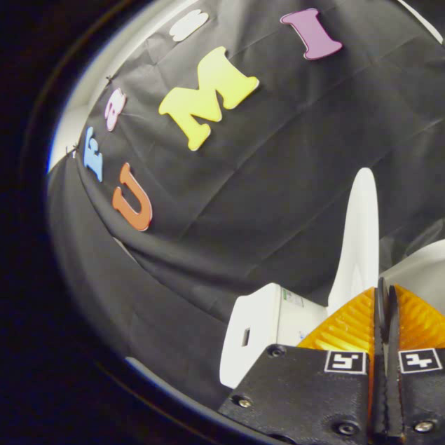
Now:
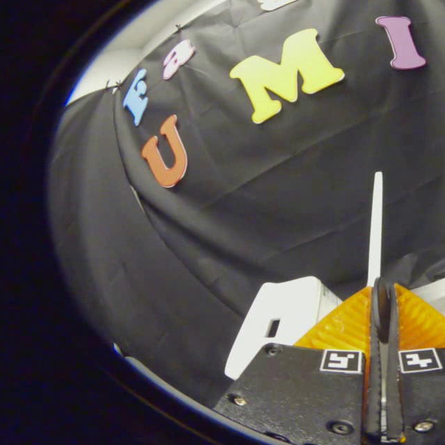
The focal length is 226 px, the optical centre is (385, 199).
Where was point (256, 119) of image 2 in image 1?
[192, 147]
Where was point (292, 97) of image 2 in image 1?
[217, 116]
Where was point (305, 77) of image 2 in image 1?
[224, 94]
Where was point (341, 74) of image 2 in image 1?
[256, 81]
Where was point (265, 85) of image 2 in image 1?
[190, 112]
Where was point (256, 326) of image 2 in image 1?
[235, 338]
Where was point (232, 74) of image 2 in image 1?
[161, 111]
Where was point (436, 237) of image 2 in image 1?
[405, 215]
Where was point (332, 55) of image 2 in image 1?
[243, 66]
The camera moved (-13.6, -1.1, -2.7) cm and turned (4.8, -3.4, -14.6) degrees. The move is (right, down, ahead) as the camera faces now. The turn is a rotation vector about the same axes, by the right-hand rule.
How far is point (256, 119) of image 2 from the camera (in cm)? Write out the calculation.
In image 1: (192, 147)
Lens distortion: too large to triangulate
Estimated depth: about 69.7 cm
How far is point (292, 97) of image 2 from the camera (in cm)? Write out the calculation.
In image 1: (217, 116)
Lens distortion: too large to triangulate
Estimated depth: about 69.4 cm
